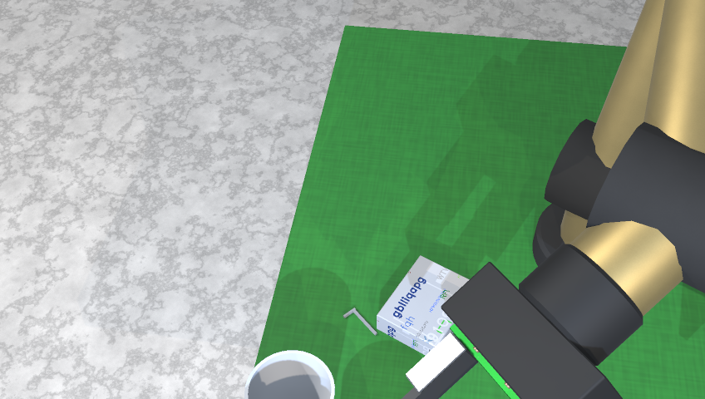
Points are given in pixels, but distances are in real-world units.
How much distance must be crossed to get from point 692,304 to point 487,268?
0.346 meters

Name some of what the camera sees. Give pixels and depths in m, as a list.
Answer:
- box (421, 306): 0.748 m

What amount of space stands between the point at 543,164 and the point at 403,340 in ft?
0.962

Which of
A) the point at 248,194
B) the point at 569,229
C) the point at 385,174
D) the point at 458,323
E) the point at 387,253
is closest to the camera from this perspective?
the point at 458,323

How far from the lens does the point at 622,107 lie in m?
0.663

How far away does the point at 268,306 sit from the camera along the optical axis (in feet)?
5.339

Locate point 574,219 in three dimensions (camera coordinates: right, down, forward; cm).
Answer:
(21.7, 1.9, 74.7)

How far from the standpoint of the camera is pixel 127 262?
1.712m

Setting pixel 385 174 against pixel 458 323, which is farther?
pixel 385 174

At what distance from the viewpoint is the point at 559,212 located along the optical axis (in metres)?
0.809

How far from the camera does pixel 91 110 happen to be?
80.10 inches

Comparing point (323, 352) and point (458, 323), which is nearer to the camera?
point (458, 323)

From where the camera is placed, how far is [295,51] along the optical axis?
2.170m

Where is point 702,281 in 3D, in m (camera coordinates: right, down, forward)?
(0.222, 0.052, 0.487)

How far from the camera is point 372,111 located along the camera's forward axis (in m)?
0.966

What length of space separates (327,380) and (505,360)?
19.8cm

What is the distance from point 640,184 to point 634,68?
0.197 meters

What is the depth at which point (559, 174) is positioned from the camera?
70.6 centimetres
